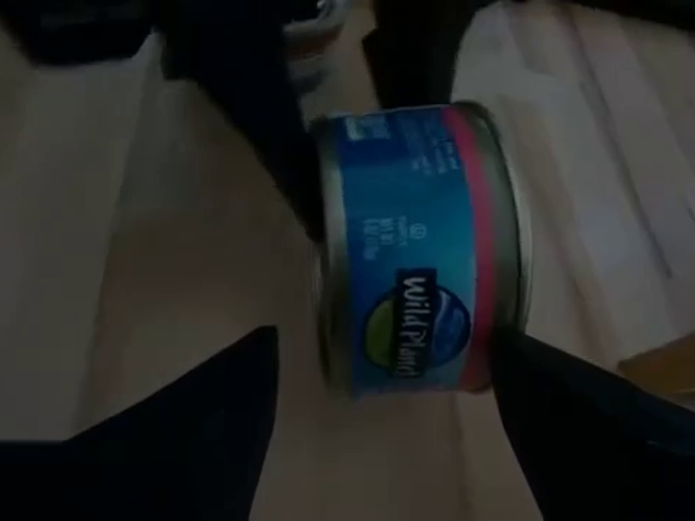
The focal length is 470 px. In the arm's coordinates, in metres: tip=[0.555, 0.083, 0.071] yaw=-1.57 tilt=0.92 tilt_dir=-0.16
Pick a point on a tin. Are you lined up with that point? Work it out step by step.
Tin: at (420, 248)
Where the gripper would land if lowered straight down: (390, 342)
Error right in the image: about 0.003 m
Error up in the image: about 0.015 m
Image right, in the arm's axes = (cos(yaw), sin(yaw)) = (cos(-1.57), sin(-1.57)) = (0.001, -1.000)
Image up, in the arm's axes = (-sin(yaw), cos(yaw)) = (1.000, 0.001)
Move = error right * image right + error up * image up = 0.003 * (0.001, -1.000) + 0.015 * (1.000, 0.001) = (0.015, -0.003) m
Goal = tip + move = (0.555, 0.083) + (0.015, -0.003) = (0.570, 0.080) m
Distance to move = sqrt(0.015^2 + (-0.003)^2) = 0.015 m
Lined up (within 0.02 m)? 0.015 < 0.02, so yes
